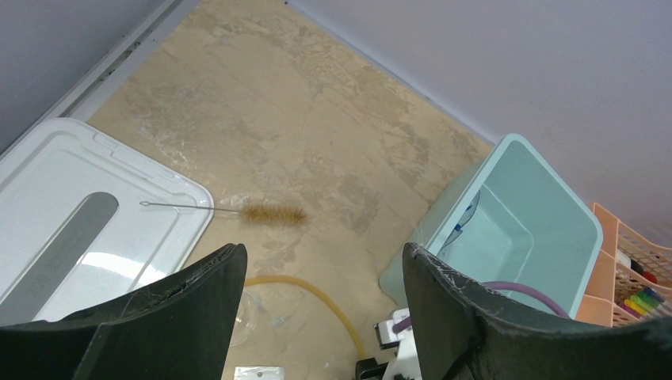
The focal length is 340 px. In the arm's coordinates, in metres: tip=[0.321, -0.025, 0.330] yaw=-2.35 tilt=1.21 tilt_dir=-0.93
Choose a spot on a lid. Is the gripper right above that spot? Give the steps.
Lid: at (92, 245)
Going straight down, the gripper lands at: (237, 292)
Gap right in the image ≈ -0.161 m
Gap up in the image ≈ 0.043 m
Image right, in the arm's axes = (cos(yaw), sin(yaw)) = (cos(-2.35), sin(-2.35)) = (-0.703, -0.711)
Image up, in the arm's axes = (-sin(yaw), cos(yaw)) = (0.711, -0.703)
Move = gap right × image right + gap up × image up = -0.161 × (-0.703, -0.711) + 0.043 × (0.711, -0.703) = (0.144, 0.084) m
Goal = tip + move = (0.321, -0.025) + (0.144, 0.084) = (0.465, 0.059) m
Distance to move = √(0.144² + 0.084²) = 0.167 m
Lined up (within 0.02 m)? 0.167 ≥ 0.02, so no
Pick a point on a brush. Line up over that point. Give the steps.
Brush: at (260, 214)
Going straight down, the gripper lands at: (237, 292)
Gap right in the image ≈ 0.019 m
Gap up in the image ≈ 0.103 m
Image right, in the arm's axes = (cos(yaw), sin(yaw)) = (cos(-2.35), sin(-2.35)) = (-0.703, -0.711)
Image up, in the arm's axes = (-sin(yaw), cos(yaw)) = (0.711, -0.703)
Move = gap right × image right + gap up × image up = 0.019 × (-0.703, -0.711) + 0.103 × (0.711, -0.703) = (0.060, -0.086) m
Goal = tip + move = (0.321, -0.025) + (0.060, -0.086) = (0.381, -0.111) m
Distance to move = √(0.060² + (-0.086)²) = 0.105 m
Already lined up (within 0.02 m)? 0.105 ≥ 0.02, so no
